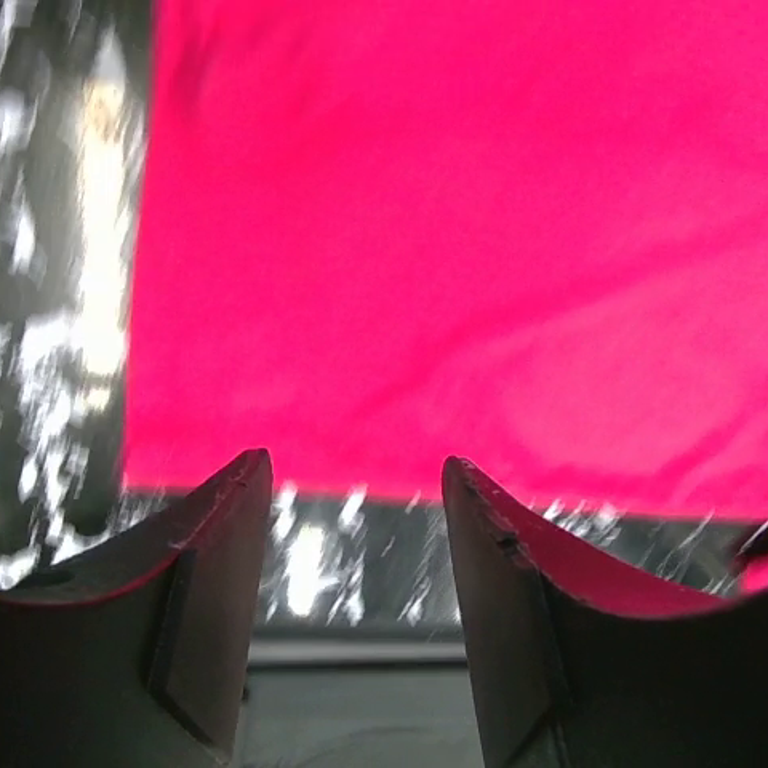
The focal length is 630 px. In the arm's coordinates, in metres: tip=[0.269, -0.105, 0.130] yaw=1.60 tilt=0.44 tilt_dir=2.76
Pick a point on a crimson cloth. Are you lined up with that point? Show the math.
Crimson cloth: at (552, 240)
Where the gripper would land: (307, 310)
Offset right in the picture ≈ 0.102 m
Offset up in the picture ≈ 0.026 m
Picture right, in the arm's axes = (cos(yaw), sin(yaw)) = (cos(1.60), sin(1.60)) = (-0.029, 1.000)
Picture up, in the arm's axes = (-sin(yaw), cos(yaw)) = (-1.000, -0.029)
Move = offset right × picture right + offset up × picture up = 0.102 × (-0.029, 1.000) + 0.026 × (-1.000, -0.029) = (-0.029, 0.101) m
New position = tip + move = (0.269, -0.105) + (-0.029, 0.101) = (0.240, -0.004) m
Length of the move = √((-0.029)² + 0.101²) = 0.105 m
Lined up (within 0.02 m)? 0.105 ≥ 0.02, so no
